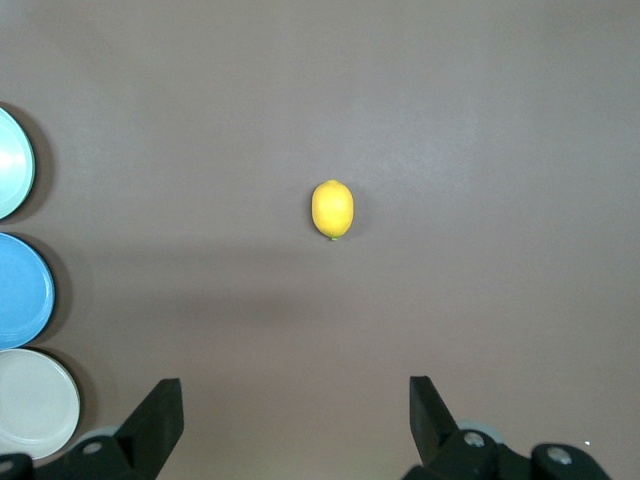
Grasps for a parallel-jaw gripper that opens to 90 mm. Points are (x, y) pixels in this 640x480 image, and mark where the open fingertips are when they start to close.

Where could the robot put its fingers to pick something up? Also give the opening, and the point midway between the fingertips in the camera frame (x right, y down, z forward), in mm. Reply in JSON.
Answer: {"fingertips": [[306, 209], [359, 209]], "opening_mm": 80, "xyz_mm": [16, -49, 591]}

